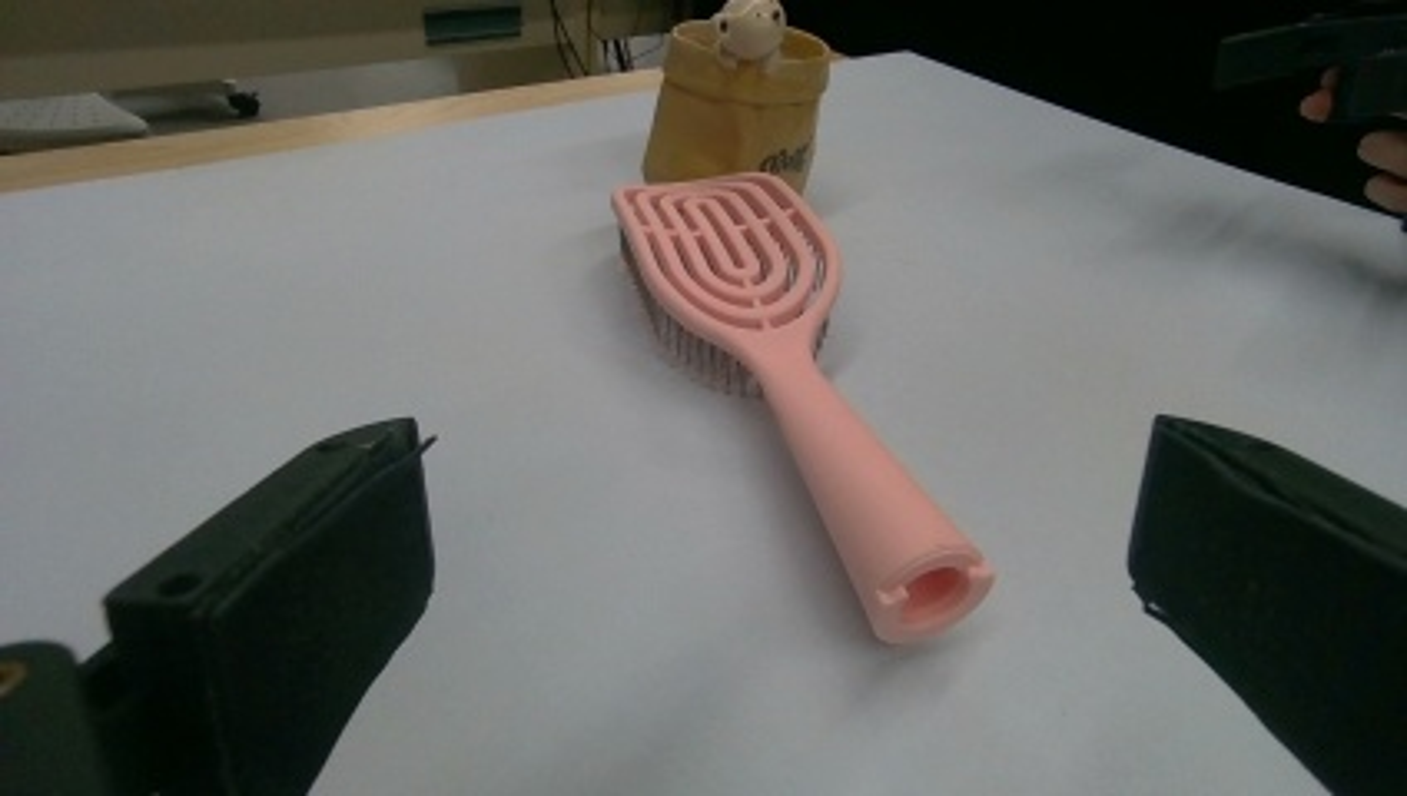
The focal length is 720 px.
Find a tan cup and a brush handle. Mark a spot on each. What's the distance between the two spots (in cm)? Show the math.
Tan cup: at (735, 114), depth: about 31.1 cm
Brush handle: at (920, 572), depth: about 16.1 cm
Gap across the image: about 16.6 cm
Depth gap = 31.1 - 16.1 = 15.0 cm
Straight-line distance = sqrt(gap across the image^2 + depth gap^2) = sqrt(16.6^2 + 15.0^2) = 22.4 cm
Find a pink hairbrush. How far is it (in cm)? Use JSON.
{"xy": [731, 253], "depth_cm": 26.6}
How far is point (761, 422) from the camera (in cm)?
24.1
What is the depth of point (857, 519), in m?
0.174
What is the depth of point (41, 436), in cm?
19.7
